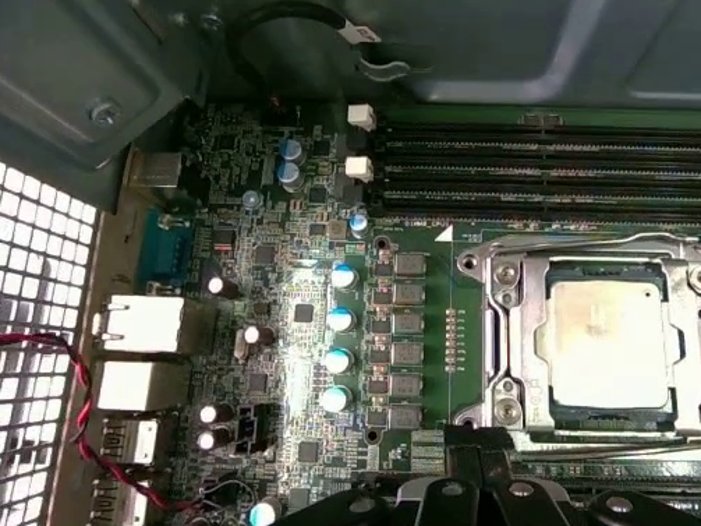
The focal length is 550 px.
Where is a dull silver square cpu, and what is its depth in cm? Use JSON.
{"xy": [608, 343], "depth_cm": 18.6}
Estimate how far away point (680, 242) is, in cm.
20.0
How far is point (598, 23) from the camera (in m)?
0.17
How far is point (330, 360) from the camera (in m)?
0.18
